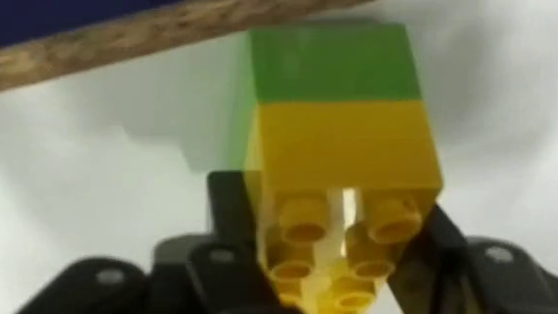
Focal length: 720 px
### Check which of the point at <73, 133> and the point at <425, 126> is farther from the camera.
The point at <73, 133>.

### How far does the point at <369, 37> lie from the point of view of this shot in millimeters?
159mm.

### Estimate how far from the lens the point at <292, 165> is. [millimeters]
138mm.

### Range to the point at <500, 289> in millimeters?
120mm.

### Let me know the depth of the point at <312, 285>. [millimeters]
161mm.

